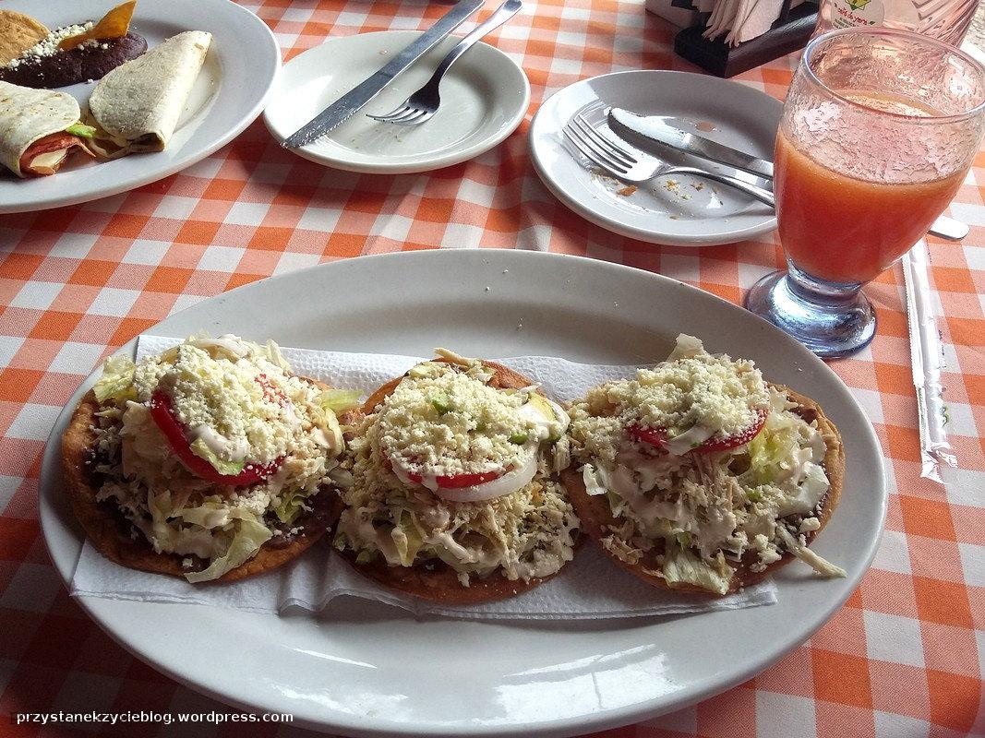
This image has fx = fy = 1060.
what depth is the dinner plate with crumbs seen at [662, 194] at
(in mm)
around 603mm
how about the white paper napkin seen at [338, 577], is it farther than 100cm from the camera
no
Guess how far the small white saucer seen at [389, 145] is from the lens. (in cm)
around 63.6cm
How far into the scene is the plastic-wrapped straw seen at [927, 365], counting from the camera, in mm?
around 525mm
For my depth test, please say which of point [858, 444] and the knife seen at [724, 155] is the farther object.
the knife seen at [724, 155]
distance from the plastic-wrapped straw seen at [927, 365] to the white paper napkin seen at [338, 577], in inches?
around 12.0in
